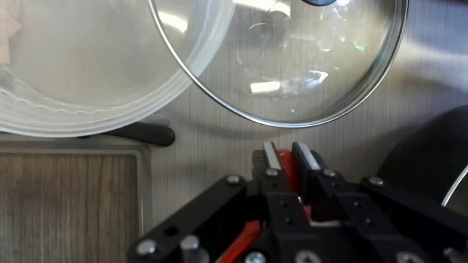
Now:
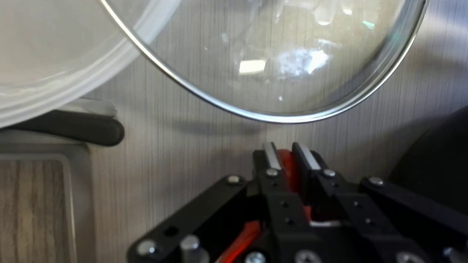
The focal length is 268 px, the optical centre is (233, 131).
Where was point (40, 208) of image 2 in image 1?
[115, 191]
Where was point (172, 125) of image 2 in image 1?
[208, 131]
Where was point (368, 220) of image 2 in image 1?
on the gripper
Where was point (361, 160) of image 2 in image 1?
[356, 159]
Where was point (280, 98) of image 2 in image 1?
[289, 111]
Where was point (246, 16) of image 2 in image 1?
[262, 51]
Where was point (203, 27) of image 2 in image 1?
[231, 60]
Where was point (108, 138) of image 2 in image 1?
[162, 141]
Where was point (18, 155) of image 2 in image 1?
[106, 151]
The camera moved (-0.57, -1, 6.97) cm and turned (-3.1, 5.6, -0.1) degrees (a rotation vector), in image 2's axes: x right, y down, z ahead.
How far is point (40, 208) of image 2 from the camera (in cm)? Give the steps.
Match in image 1: (115, 191)
Lens distortion: small
Without the rotation = (115, 191) rotated by (3.1, -5.6, 0.1) degrees = (84, 178)
Disparity in x = 84 − 40 = 44 px
Pixels from centre = 84 − 233 = -149 px
Depth = (focal length × move right − pixels from centre × move ahead) / disparity = (268 × (-0.57) − (-149) × 6.97) / 44 = (-152.76 − (-1038.53)) / 44 = 885.77 / 44 = 20.1 cm
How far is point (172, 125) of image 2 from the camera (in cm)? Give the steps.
Match in image 1: (208, 131)
Lens distortion: small
Without the rotation = (208, 131) rotated by (3.1, -5.6, 0.1) degrees = (181, 116)
Disparity in x = 181 − 172 = 9 px, too small to triangulate
Depth ≈ 20.3 cm
